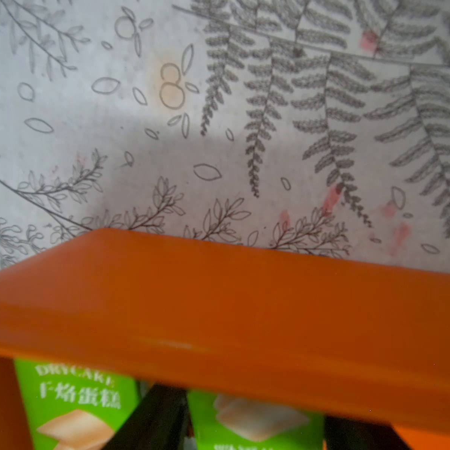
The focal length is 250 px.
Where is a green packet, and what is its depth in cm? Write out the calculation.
Location: (235, 433)
Opposite edges: (191, 420), (323, 420)
Apparent size = 323 - 191 = 132 px
Actual size ~ 3.9 cm
Depth = focal length * actual size / apparent size = 250 * 3.9 / 132 = 7.4 cm
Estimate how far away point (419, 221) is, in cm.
9.1
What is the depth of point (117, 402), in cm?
8.5
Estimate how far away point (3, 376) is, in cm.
8.3
